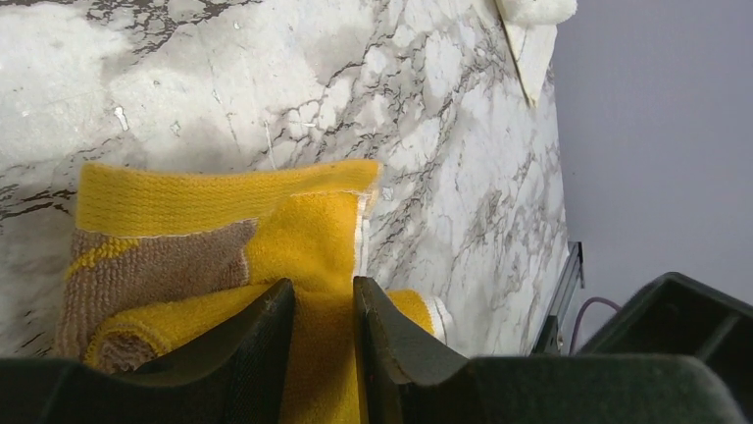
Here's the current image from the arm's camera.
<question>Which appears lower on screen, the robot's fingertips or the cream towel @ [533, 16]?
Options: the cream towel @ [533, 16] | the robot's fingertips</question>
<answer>the robot's fingertips</answer>
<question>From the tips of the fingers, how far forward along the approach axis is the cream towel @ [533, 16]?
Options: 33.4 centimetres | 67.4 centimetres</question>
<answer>33.4 centimetres</answer>
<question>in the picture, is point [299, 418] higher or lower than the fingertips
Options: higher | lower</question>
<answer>lower</answer>
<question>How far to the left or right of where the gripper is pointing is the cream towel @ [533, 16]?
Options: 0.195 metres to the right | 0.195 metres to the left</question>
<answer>0.195 metres to the right</answer>
